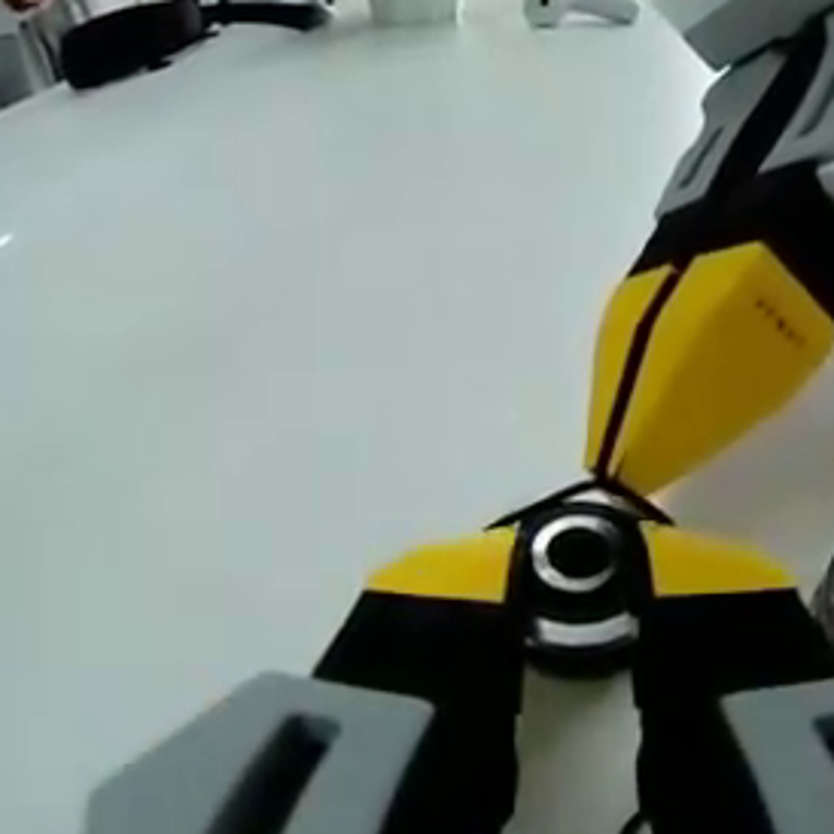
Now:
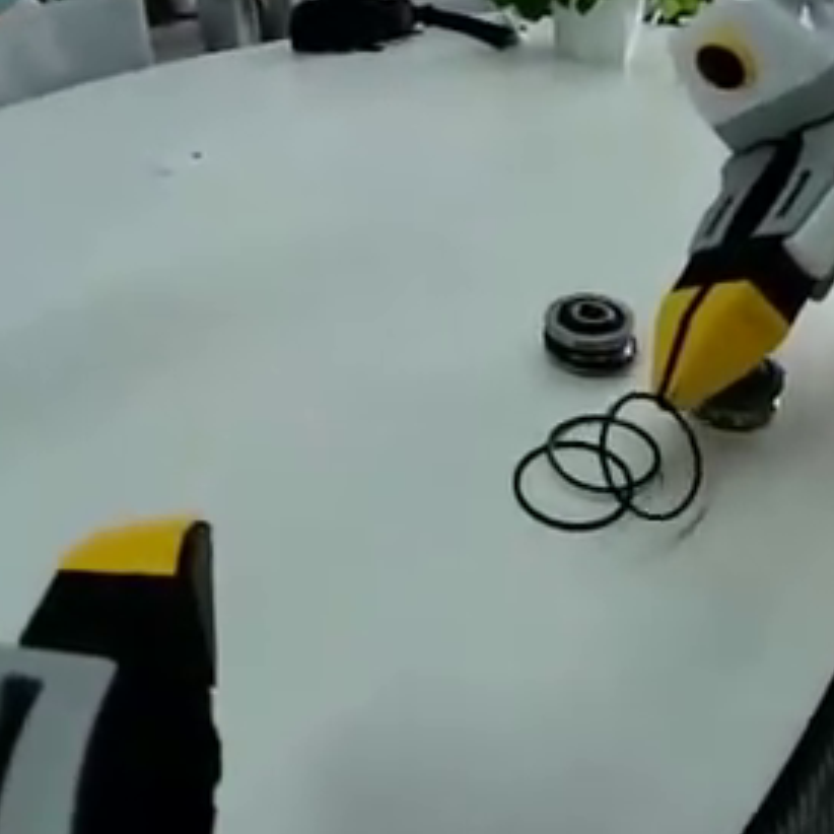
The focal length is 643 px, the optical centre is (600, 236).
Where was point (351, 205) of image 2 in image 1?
[109, 331]
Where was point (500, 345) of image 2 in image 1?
hidden
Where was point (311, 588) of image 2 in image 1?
out of view
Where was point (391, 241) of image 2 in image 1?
[167, 401]
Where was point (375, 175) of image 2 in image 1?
[145, 260]
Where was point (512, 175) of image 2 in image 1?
[341, 212]
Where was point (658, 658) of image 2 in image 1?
out of view
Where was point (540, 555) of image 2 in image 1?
out of view
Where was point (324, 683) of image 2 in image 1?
out of view
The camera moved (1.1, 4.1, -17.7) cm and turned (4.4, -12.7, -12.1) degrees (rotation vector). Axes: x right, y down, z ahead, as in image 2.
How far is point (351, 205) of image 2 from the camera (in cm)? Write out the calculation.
In image 1: (109, 331)
Lens distortion: too large to triangulate
Depth ~ 43.2 cm
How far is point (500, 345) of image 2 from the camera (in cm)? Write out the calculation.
In image 1: hidden, so can't triangulate
Depth ~ 30.2 cm
